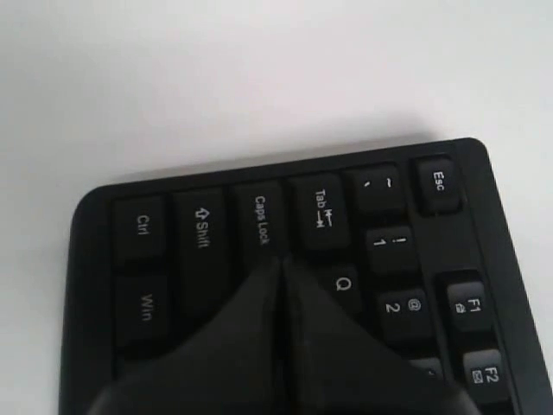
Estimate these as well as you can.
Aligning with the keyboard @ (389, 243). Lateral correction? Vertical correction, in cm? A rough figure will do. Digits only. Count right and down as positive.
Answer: 3, -1
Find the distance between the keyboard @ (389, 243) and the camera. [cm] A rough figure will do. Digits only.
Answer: 13
